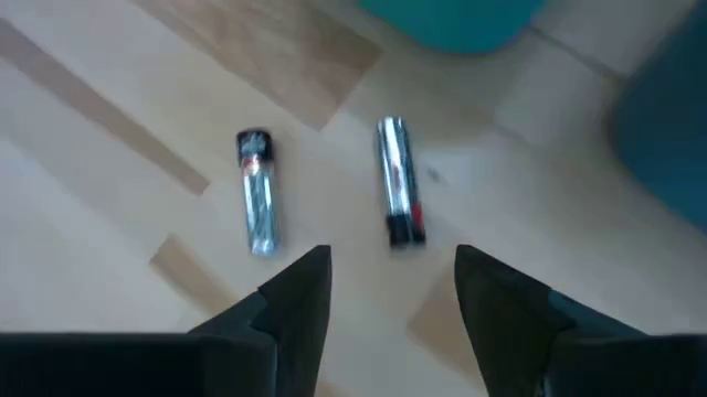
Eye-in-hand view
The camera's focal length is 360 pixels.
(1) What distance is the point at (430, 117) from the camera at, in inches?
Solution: 6.0 inches
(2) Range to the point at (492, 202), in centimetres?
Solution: 14.5 centimetres
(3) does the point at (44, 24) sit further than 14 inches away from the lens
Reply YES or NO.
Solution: NO
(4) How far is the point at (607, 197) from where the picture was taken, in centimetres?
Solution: 14.1 centimetres
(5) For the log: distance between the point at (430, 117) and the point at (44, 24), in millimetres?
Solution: 198 millimetres
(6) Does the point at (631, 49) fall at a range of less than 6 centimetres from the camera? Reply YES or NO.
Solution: NO
